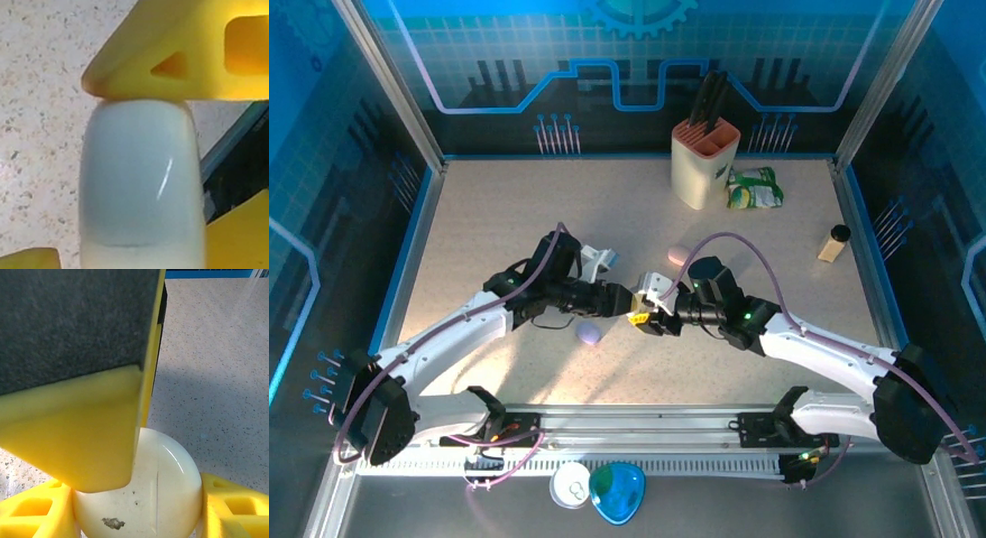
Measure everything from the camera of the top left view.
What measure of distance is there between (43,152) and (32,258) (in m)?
0.21

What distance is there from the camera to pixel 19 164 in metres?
0.28

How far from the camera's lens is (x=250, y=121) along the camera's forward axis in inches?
17.96

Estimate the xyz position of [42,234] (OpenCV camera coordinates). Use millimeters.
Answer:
(-50, 55, 298)

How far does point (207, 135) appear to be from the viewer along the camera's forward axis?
410mm

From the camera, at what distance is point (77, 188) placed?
314mm

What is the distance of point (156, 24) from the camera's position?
8.8 centimetres

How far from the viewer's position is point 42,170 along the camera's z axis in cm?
29.5

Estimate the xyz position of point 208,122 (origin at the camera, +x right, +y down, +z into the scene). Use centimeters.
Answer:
(5.9, -0.9, 41.1)

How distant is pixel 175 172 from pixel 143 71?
18mm

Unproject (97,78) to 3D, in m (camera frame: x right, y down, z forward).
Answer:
(-0.006, -0.010, 0.091)

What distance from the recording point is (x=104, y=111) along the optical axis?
0.09 metres

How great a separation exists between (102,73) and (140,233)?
0.03 m

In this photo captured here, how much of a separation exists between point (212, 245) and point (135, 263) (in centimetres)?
5.6

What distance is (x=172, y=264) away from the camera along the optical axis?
0.265 ft

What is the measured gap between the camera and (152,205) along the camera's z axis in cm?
8.0

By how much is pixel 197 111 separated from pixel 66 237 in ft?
0.47
